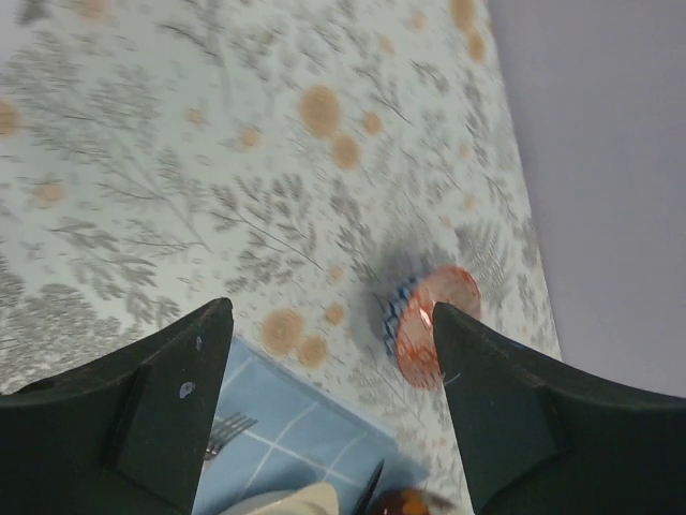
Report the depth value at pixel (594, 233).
20.5 inches

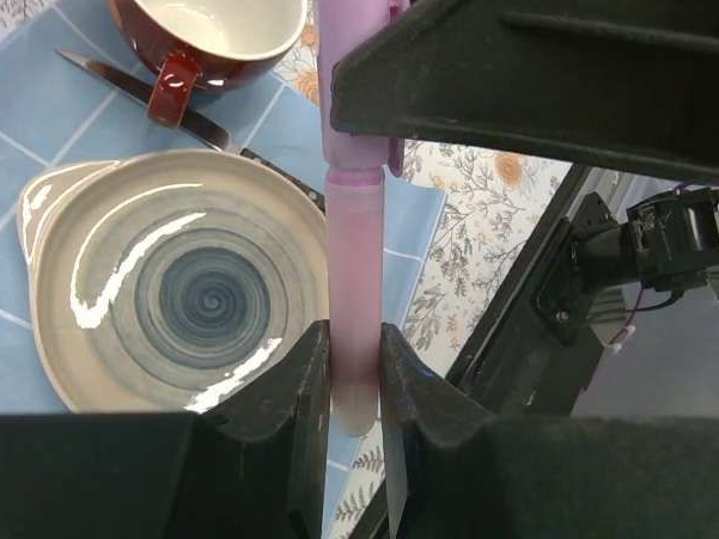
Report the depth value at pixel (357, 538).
12.5 inches

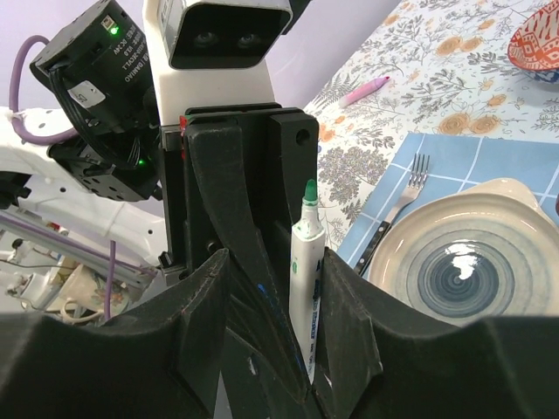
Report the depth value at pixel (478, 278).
12.7 inches

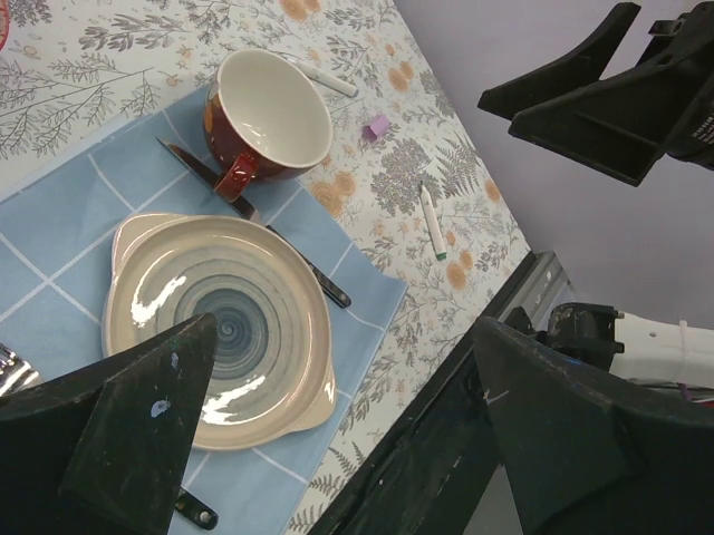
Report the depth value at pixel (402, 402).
18.3 inches

